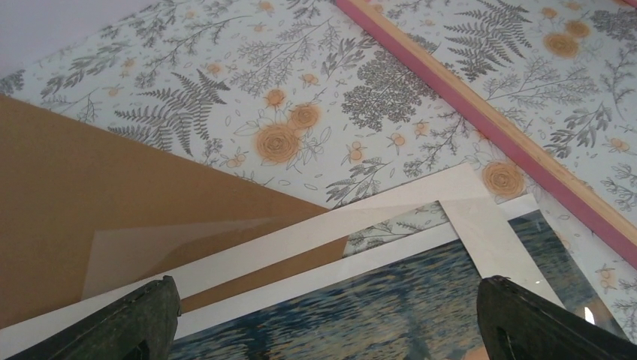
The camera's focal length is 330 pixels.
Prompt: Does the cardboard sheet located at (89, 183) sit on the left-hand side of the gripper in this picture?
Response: yep

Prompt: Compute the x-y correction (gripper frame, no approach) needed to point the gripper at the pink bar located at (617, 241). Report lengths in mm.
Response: right 255 mm, down 96 mm

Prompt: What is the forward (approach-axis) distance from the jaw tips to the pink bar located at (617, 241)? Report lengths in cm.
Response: 16.2 cm

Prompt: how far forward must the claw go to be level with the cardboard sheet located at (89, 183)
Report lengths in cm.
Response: 19.0 cm

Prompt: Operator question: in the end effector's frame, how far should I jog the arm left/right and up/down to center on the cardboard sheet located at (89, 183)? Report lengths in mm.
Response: left 214 mm, down 56 mm

